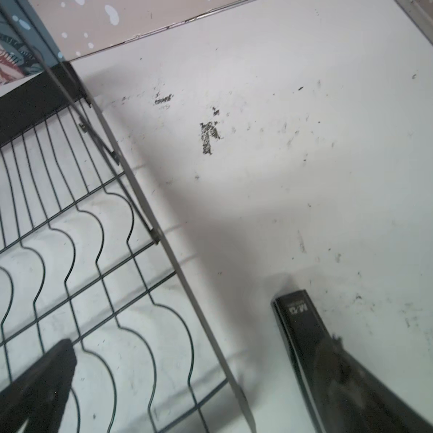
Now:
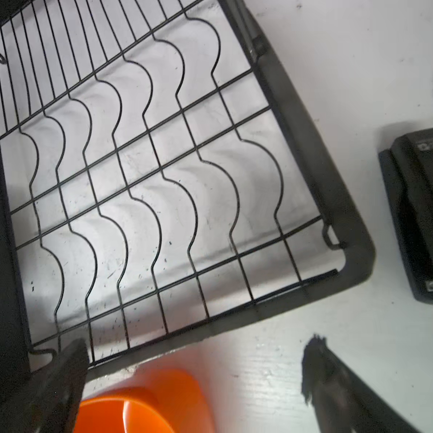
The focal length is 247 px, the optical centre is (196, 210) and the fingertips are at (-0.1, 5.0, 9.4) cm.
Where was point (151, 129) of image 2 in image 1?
[72, 296]
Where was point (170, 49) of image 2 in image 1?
[91, 219]
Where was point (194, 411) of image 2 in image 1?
out of view
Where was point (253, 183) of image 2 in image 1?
[167, 349]
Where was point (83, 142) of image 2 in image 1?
[3, 311]
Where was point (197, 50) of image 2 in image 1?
[115, 220]
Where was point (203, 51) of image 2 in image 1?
[120, 221]
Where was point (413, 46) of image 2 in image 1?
[281, 211]
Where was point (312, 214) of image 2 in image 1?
[220, 377]
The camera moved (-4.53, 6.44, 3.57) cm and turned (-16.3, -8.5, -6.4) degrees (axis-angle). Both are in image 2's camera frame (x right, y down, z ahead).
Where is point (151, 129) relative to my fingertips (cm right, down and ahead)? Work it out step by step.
Match in image 1: (72, 296)
Lens distortion: small, but non-square pixels can throw off triangulation
Estimated depth ≈ 22.8 cm
Right of the camera ≈ -4.1 cm
Down from the camera ≈ -7.0 cm
From the fingertips = (right, down, depth) - fingertips = (-4.1, -7.0, 22.8) - (-0.1, 5.0, 9.4) = (-4.0, -12.0, 13.4) cm
If I closed now, would that point be between the fingertips? no
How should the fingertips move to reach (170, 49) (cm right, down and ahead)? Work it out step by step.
Match in image 1: (91, 219)
Lens distortion: small, but non-square pixels can throw off triangulation
Estimated depth ≈ 23.4 cm
Right of the camera ≈ -2.4 cm
Down from the camera ≈ -14.3 cm
From the fingertips = (right, down, depth) - fingertips = (-2.4, -14.3, 23.4) - (-0.1, 5.0, 9.4) = (-2.3, -19.3, 14.0) cm
If I closed now, would that point be between the fingertips? no
